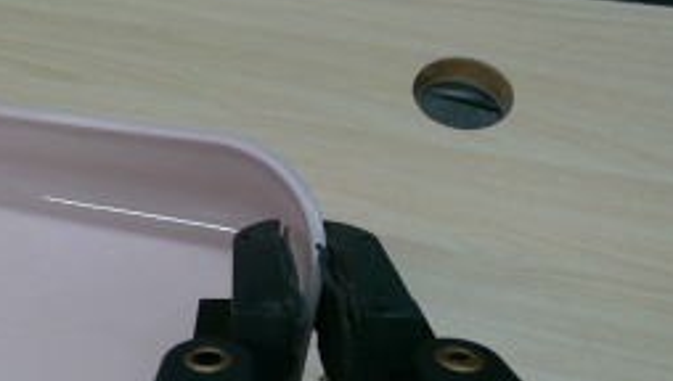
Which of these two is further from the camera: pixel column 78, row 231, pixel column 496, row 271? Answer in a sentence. Pixel column 496, row 271 is farther.
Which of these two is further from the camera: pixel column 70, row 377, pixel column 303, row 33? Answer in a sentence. Pixel column 303, row 33 is farther.
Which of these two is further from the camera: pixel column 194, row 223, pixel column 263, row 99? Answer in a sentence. Pixel column 263, row 99 is farther.
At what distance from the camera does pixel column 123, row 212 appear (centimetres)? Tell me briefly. 15.2cm.
